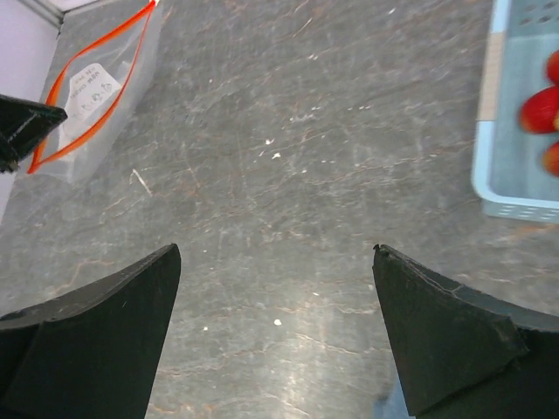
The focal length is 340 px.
range to pixel (120, 125) ... 0.57m
how much farther pixel (196, 297) is than pixel (417, 158) ... 0.07m
lens-to-pixel (378, 40) distance ... 0.41m
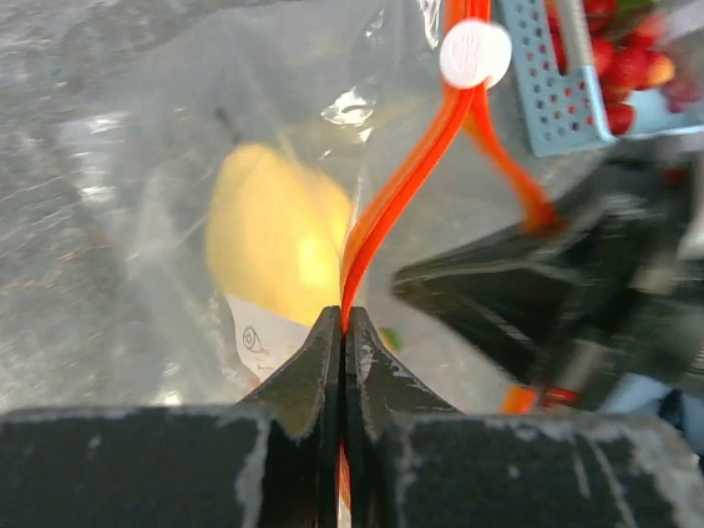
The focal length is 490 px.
range to pixel (40, 196) ... 0.27m
how much farther pixel (271, 37) is than pixel (482, 309) ... 0.13m
lens-to-pixel (70, 401) distance ... 0.28m
